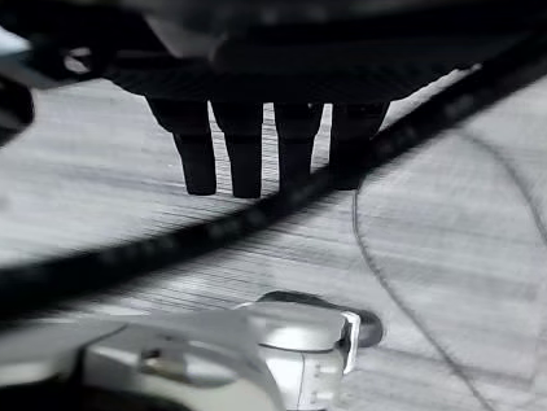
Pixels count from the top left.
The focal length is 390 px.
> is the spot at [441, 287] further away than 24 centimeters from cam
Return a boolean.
true
